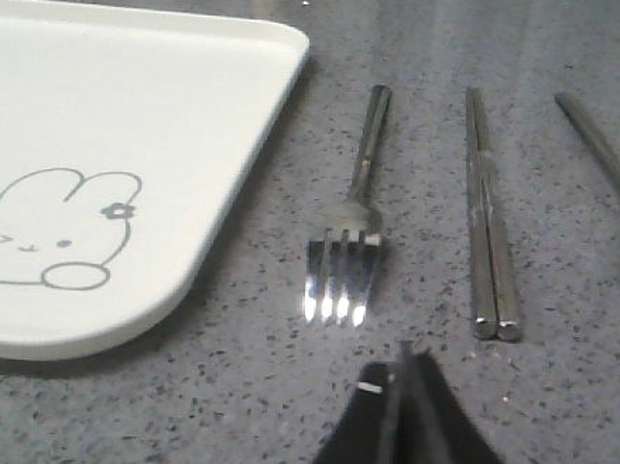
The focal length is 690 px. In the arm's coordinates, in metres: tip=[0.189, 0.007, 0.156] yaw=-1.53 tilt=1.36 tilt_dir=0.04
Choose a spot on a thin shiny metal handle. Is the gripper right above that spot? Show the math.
Thin shiny metal handle: at (380, 99)
Where the gripper would land: below the picture
Offset right in the picture ≈ -0.008 m
Offset up in the picture ≈ 0.241 m
Picture right, in the arm's axes = (cos(yaw), sin(yaw)) = (cos(-1.53), sin(-1.53)) = (0.041, -0.999)
Picture up, in the arm's axes = (-sin(yaw), cos(yaw)) = (0.999, 0.041)
Move = offset right · picture right + offset up · picture up = -0.008 · (0.041, -0.999) + 0.241 · (0.999, 0.041) = (0.240, 0.018) m
Goal = tip + move = (0.189, 0.007) + (0.240, 0.018) = (0.429, 0.025) m
Length of the move = √(0.240² + 0.018²) = 0.241 m
Lined up (within 0.02 m)? 0.241 ≥ 0.02, so no
